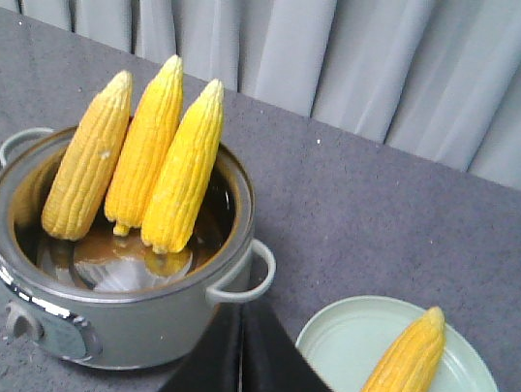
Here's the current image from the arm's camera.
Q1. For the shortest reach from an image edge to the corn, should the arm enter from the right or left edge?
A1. left

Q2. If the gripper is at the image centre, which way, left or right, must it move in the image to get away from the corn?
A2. right

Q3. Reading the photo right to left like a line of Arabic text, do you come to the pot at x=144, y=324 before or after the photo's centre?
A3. after

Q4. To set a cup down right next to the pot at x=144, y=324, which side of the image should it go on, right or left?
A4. left

